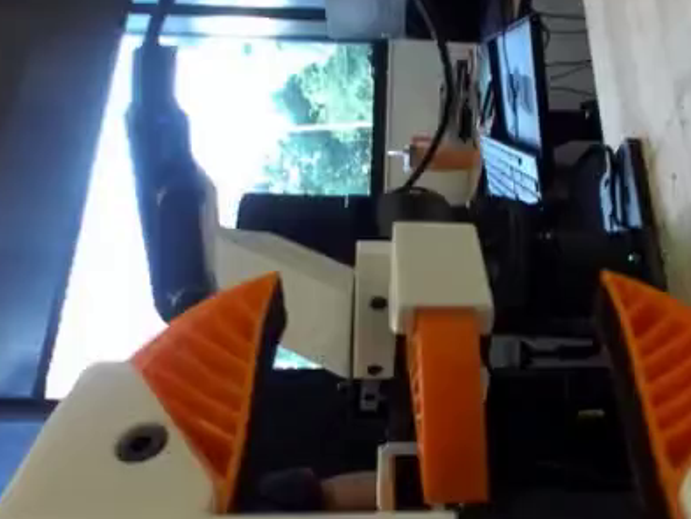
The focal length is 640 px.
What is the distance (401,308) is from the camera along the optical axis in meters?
0.21

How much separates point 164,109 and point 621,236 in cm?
30.3

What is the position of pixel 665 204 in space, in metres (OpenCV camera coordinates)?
(0.214, -0.037, 0.408)

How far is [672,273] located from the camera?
0.39m

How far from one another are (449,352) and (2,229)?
283.0 centimetres

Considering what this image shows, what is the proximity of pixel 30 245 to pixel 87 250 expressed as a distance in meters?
0.19

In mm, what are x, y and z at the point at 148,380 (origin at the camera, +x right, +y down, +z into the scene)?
(-38, 24, 133)

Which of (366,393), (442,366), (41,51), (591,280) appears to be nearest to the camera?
(442,366)

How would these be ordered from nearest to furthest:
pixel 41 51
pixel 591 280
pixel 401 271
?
pixel 401 271 → pixel 591 280 → pixel 41 51

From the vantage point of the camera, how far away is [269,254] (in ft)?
1.09

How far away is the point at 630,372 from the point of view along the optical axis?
4.79 inches

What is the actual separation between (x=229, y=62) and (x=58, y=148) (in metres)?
0.89

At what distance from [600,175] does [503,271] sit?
21.7 centimetres

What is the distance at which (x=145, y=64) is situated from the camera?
1.003 feet

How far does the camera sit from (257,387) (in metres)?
0.13

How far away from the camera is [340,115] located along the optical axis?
10.256 feet

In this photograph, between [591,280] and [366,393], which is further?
[591,280]

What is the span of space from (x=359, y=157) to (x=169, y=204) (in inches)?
108.93

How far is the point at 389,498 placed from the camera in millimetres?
327

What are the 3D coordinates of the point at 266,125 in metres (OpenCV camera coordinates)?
(-0.365, -0.632, 3.129)

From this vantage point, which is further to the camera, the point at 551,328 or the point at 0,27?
the point at 0,27

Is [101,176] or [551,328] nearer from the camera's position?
[551,328]

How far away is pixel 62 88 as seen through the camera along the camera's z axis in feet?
9.63
